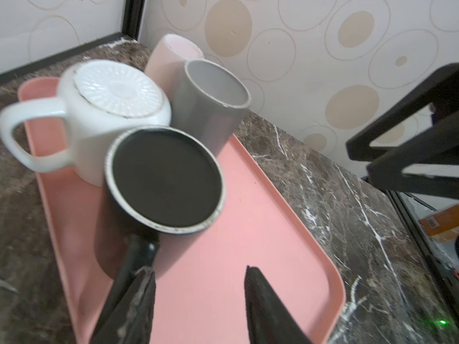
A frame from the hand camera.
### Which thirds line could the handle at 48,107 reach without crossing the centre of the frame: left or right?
Left

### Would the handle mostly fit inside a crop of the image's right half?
No

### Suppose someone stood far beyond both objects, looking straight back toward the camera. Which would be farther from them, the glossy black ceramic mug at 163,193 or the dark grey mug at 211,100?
The glossy black ceramic mug

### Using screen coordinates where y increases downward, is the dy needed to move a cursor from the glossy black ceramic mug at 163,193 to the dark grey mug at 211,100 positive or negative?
Negative

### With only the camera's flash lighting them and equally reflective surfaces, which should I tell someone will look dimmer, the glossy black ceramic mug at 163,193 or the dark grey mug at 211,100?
The dark grey mug

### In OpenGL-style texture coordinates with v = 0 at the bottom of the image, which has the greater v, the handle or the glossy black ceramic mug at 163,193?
The handle

